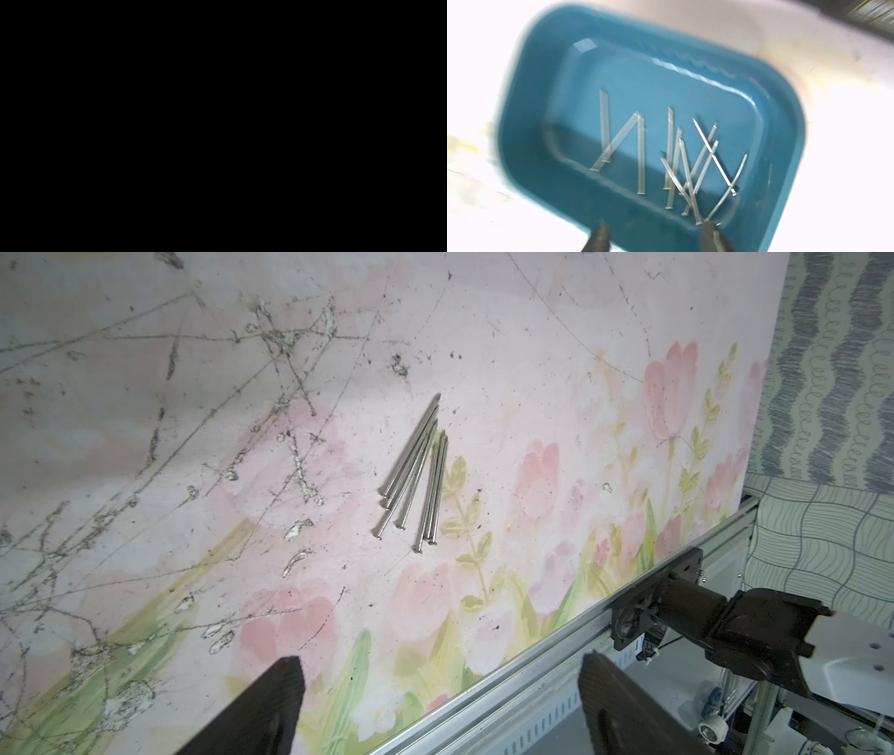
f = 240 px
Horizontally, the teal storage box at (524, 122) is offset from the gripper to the left.
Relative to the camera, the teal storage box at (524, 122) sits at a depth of 24.1 centimetres.
